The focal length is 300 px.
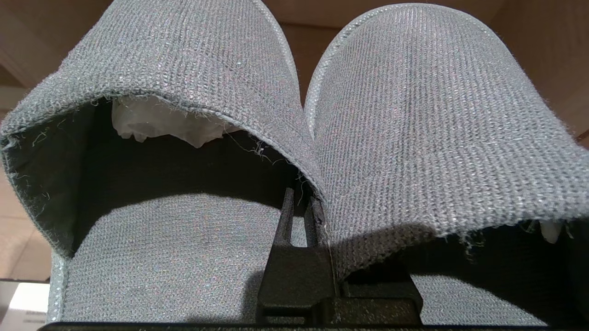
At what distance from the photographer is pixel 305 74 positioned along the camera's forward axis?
89.9 centimetres
